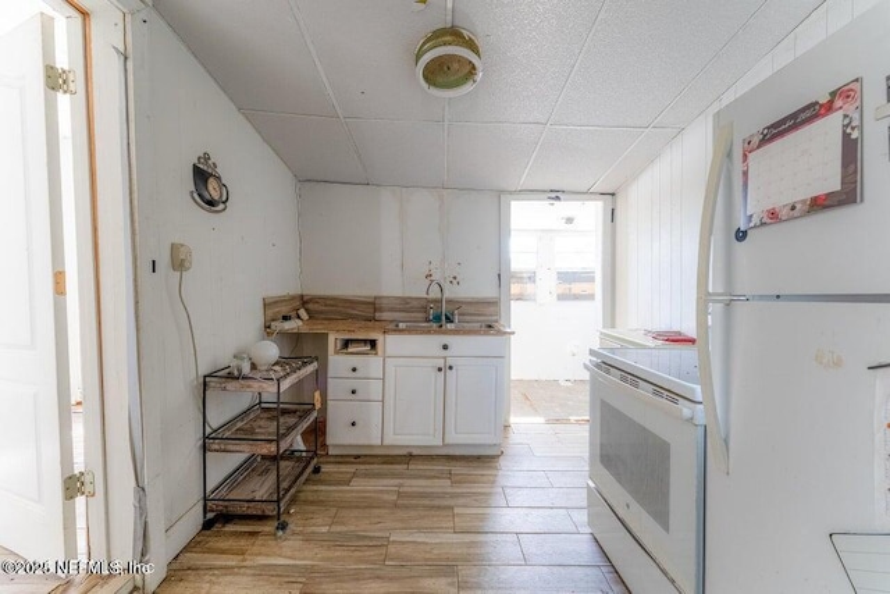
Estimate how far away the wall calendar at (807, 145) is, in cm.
69.6
